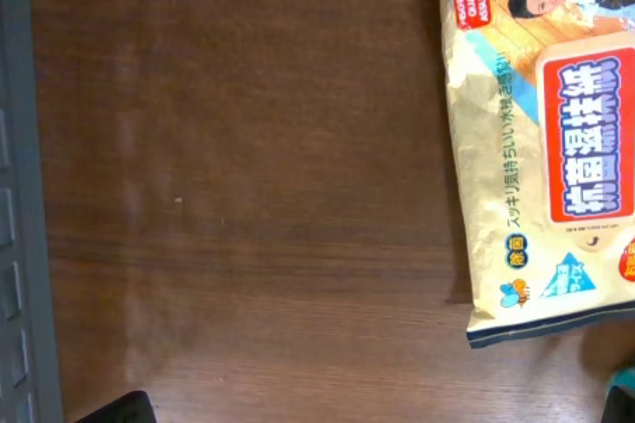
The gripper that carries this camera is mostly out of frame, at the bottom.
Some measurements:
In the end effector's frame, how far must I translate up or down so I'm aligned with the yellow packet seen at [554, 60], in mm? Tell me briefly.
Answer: Go 59 mm up.
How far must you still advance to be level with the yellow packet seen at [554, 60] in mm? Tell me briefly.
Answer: Looks like 177 mm.
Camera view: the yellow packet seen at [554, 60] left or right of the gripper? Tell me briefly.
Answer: It's right for the yellow packet seen at [554, 60].
